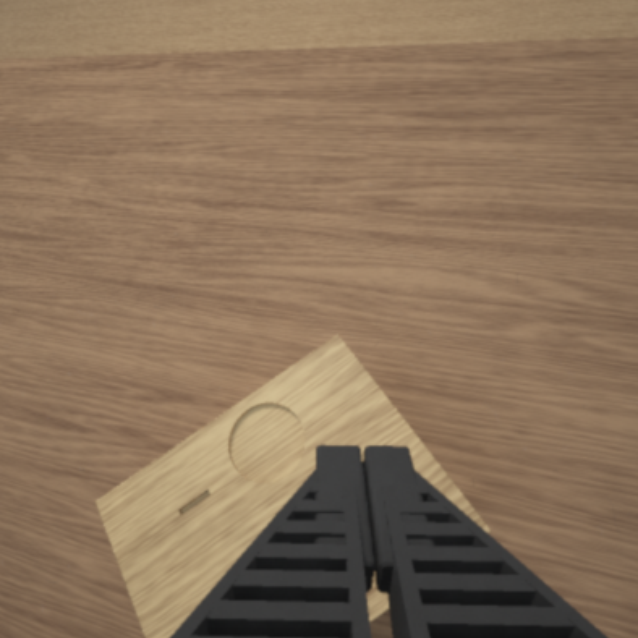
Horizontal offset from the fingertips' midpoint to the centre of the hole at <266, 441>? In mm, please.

About 80 millimetres.

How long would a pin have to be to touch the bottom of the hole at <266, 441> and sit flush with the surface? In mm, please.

About 5 millimetres.

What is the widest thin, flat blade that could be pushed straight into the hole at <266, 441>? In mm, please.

About 52 millimetres.

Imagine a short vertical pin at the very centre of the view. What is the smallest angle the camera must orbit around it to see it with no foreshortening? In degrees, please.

About 63 deg.

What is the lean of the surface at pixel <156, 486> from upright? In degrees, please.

About 90 deg.

